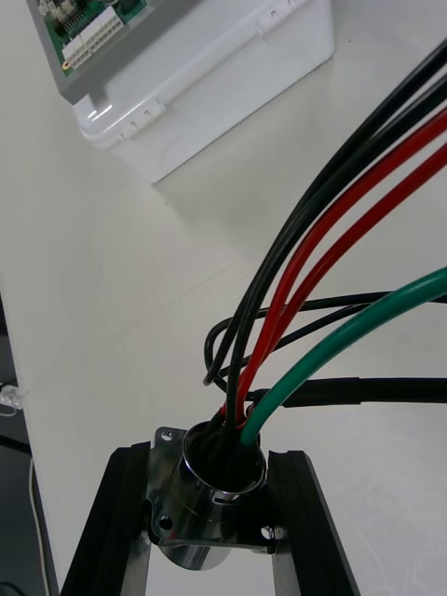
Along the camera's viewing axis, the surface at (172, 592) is 0.306 m out.
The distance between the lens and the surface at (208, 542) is 0.088 m.
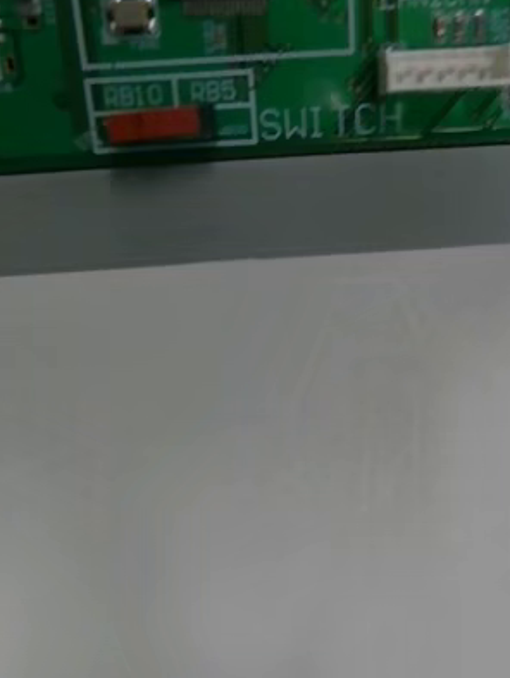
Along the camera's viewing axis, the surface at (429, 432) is 0.235 m out.
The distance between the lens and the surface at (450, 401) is 0.232 m.
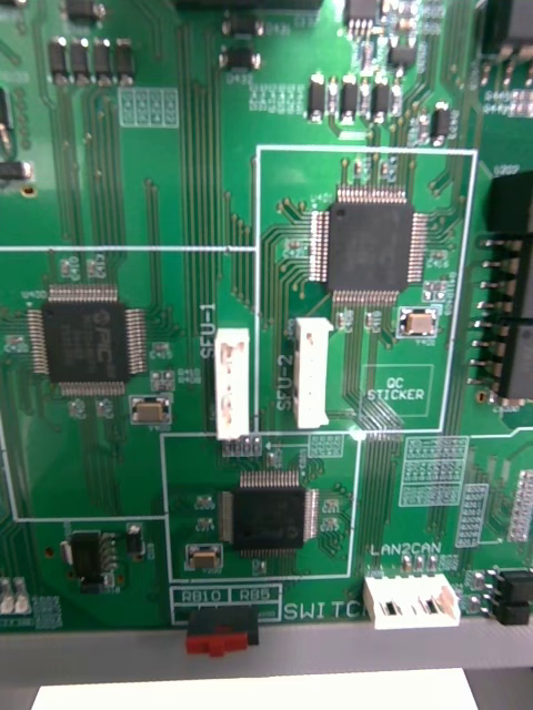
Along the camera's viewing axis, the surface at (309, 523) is 0.061 m out.
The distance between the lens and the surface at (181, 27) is 0.044 m.
